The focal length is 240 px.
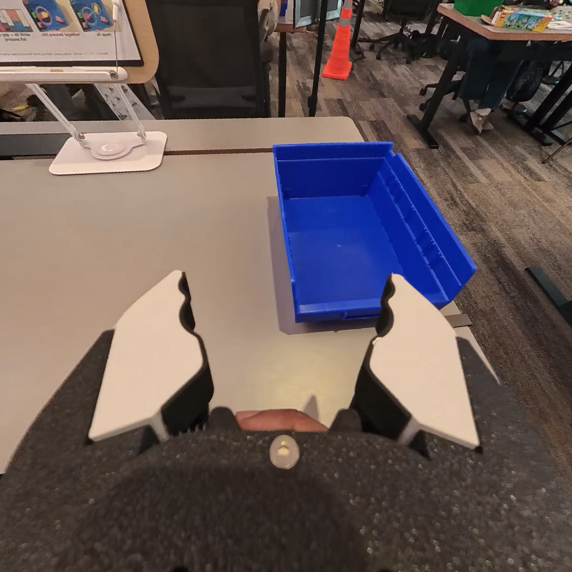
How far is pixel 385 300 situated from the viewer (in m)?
0.121

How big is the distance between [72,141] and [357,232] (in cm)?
69.2

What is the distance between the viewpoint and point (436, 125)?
224.8cm

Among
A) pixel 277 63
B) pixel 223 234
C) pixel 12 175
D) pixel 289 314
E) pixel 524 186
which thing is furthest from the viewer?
pixel 277 63

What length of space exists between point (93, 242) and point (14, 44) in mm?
324

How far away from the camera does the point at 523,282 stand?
1307 mm

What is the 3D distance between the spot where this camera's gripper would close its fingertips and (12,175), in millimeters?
702

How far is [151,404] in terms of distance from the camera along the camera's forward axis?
2.40 inches

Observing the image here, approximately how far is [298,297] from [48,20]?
56.8 cm

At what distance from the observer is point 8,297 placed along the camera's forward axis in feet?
1.141

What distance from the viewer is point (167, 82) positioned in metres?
1.074

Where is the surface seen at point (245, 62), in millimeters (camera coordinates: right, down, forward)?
(-177, -964, 1035)

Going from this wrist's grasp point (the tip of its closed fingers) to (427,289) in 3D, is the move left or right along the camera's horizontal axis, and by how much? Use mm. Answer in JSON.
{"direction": "right", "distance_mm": 202}

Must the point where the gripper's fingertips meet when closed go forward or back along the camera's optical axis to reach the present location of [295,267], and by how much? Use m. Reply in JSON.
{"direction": "forward", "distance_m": 0.249}

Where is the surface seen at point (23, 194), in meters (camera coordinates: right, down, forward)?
(-0.511, -0.179, 0.468)

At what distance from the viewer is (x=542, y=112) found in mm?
2113

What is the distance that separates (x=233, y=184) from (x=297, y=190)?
0.140 meters

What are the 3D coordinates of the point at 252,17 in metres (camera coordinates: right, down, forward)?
(-0.126, -1.006, 0.899)

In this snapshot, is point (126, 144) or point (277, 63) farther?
point (277, 63)

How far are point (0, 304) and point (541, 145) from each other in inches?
135.15

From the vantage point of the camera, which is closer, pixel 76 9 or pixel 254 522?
pixel 254 522

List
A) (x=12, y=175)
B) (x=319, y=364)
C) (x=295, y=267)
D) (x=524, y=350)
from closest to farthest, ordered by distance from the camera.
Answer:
(x=319, y=364) → (x=295, y=267) → (x=12, y=175) → (x=524, y=350)

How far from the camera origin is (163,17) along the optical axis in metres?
0.887

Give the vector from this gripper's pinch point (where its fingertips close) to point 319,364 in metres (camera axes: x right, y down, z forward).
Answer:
(0.044, 0.111, 0.168)

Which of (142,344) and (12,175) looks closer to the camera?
(142,344)

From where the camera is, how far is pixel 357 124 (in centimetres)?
223.0

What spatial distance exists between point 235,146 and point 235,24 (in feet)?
2.434
